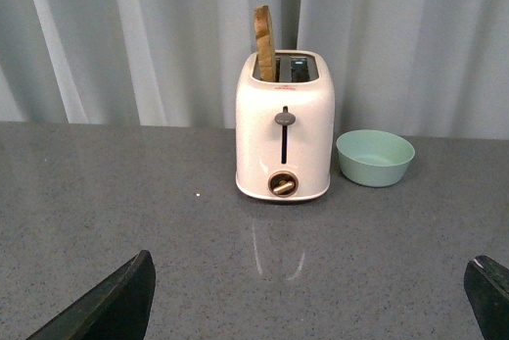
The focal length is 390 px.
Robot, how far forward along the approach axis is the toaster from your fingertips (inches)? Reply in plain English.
Approximately 13.7 inches.
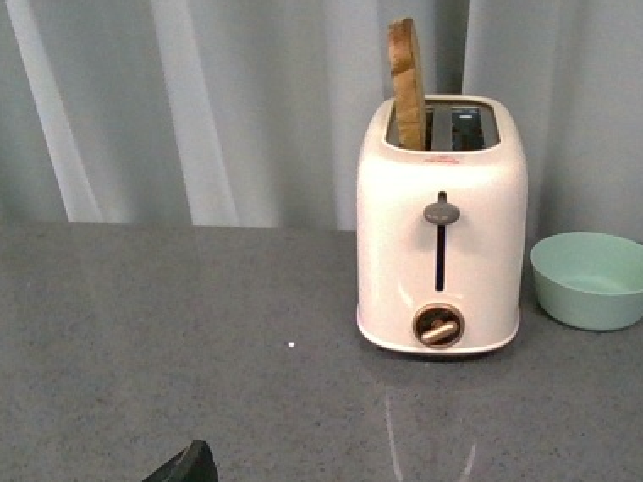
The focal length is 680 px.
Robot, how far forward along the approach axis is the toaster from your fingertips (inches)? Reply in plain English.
Approximately 14.0 inches.
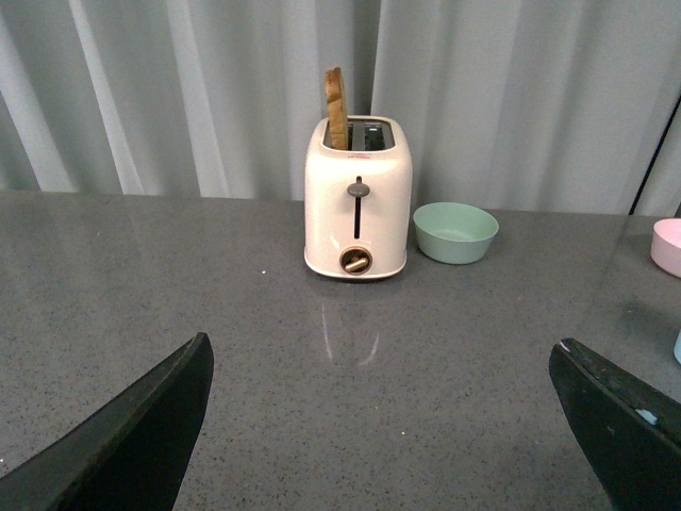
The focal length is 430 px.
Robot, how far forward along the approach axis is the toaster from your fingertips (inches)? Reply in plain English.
Approximately 14.0 inches.
